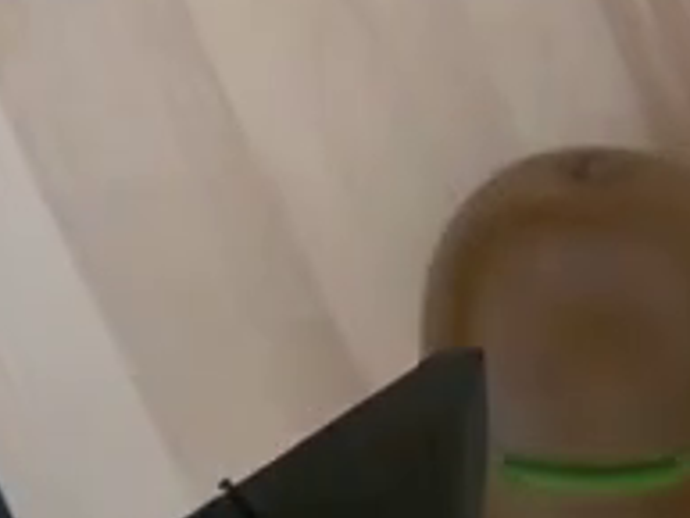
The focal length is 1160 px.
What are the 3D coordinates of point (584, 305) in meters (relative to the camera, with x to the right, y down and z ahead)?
(0.030, 0.006, 0.146)

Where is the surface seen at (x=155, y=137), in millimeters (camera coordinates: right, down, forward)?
(-33, -22, 223)

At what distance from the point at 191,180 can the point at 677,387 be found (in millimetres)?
109

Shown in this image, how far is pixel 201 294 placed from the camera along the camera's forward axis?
0.747 feet

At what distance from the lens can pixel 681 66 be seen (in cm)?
17.1

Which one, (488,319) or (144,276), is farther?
(144,276)

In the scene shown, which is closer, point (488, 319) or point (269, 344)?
point (488, 319)

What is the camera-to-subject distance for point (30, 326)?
25.0 cm

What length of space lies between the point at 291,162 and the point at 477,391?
0.379 ft

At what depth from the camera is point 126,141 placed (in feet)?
0.744

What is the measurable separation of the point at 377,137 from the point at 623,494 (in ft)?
0.264

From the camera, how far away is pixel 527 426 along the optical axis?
0.149m

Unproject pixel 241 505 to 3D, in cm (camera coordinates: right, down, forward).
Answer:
(-0.6, 1.5, 7.7)

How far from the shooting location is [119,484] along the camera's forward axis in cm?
25.3

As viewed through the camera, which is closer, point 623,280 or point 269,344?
point 623,280

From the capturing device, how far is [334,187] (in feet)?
0.681

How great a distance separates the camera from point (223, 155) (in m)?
0.217

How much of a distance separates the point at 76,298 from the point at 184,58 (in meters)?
0.055

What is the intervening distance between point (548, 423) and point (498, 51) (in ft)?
0.219

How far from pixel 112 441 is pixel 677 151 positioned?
132 mm

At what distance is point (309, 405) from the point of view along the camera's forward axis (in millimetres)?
224
